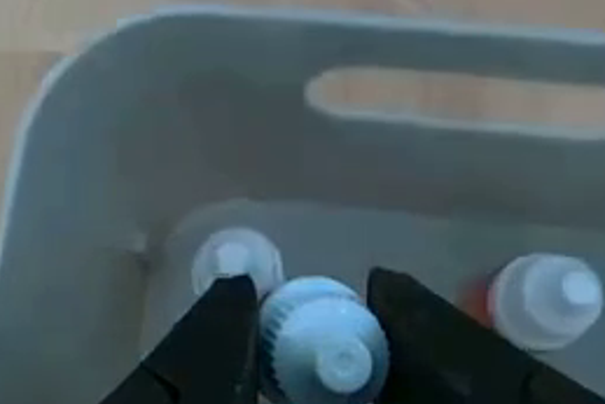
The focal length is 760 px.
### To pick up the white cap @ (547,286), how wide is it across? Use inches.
0.8 in

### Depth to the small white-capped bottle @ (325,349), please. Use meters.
0.084 m

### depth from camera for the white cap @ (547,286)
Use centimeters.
14.1 cm

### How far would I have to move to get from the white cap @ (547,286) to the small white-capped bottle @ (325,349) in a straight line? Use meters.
0.074 m

